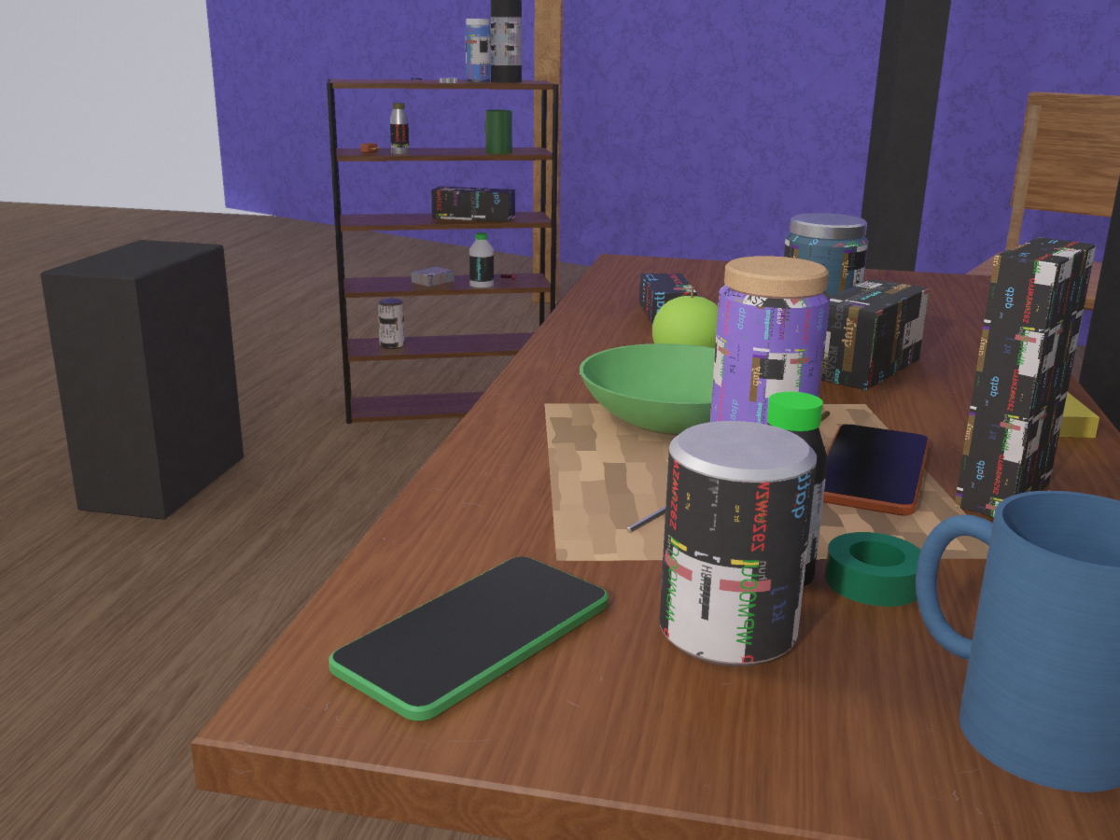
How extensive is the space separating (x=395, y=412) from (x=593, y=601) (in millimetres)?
2278

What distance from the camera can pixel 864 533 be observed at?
25.46 inches

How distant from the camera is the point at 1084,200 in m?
2.569

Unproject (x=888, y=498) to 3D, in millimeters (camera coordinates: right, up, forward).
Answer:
(223, -54, 720)

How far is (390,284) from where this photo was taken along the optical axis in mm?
2744

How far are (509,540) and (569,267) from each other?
397.7 cm

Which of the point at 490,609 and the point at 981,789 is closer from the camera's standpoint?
the point at 981,789

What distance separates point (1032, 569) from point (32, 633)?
1.776m

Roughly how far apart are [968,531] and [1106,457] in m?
0.398

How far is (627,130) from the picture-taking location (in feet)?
14.149

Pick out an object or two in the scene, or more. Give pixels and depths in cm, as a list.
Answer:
- phone [467,637]: 55.1 cm
- mug [1040,637]: 44.4 cm

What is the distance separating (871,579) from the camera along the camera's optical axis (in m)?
0.598

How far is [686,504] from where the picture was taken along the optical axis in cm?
52.4

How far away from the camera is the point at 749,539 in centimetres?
51.4

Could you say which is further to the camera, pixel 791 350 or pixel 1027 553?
pixel 791 350

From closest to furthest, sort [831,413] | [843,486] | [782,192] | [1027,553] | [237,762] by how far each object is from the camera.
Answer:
1. [1027,553]
2. [237,762]
3. [843,486]
4. [831,413]
5. [782,192]

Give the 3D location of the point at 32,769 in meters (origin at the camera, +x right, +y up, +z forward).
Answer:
(-0.738, -0.489, 1.479)

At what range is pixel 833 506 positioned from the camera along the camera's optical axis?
2.385 ft
